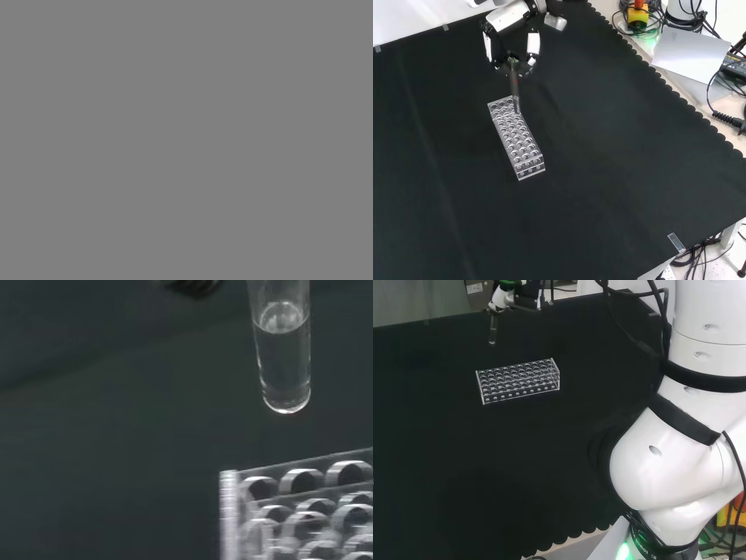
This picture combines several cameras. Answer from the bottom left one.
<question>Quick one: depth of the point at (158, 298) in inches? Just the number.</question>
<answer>22.5</answer>
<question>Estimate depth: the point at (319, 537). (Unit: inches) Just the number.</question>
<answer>15.7</answer>
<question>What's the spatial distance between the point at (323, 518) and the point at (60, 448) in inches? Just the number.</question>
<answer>8.4</answer>
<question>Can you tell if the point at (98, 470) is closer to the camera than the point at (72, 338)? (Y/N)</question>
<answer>Y</answer>
